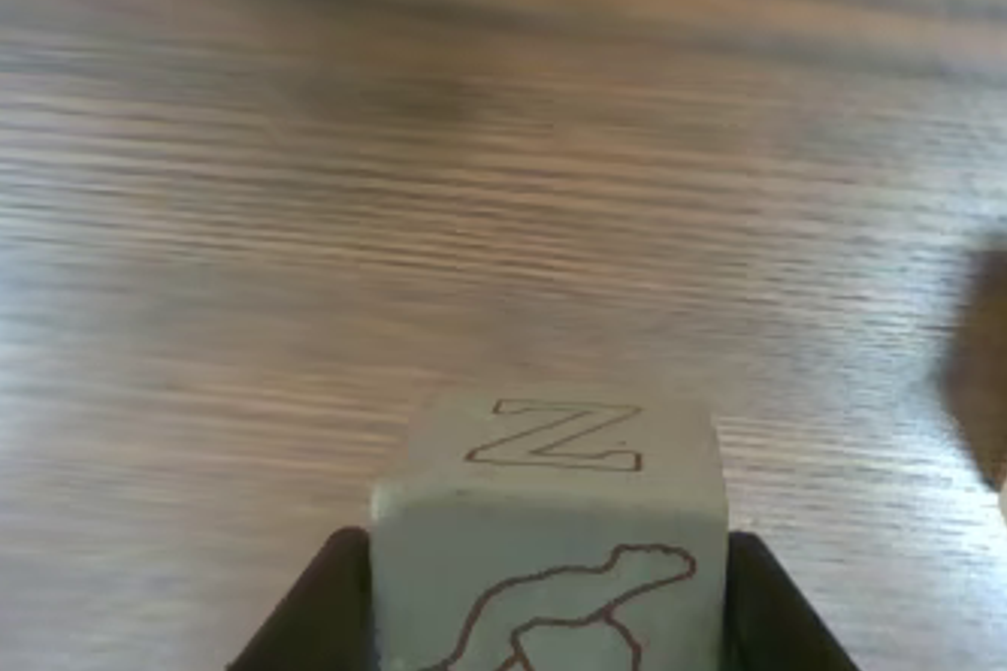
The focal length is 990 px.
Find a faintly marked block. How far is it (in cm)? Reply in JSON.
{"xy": [548, 506], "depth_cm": 8.2}
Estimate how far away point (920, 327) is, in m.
0.154
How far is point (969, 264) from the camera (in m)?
0.149
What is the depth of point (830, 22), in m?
0.134
